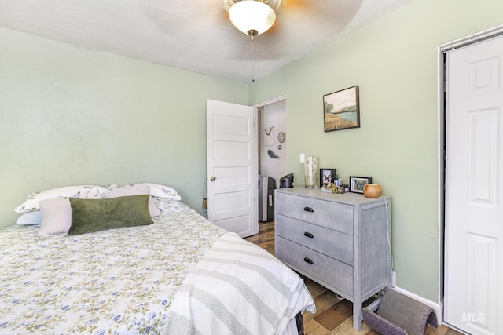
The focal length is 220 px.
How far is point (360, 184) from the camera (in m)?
2.05
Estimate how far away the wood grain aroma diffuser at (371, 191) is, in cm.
179.2
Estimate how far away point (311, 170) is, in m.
2.38
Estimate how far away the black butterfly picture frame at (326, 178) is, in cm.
232.0
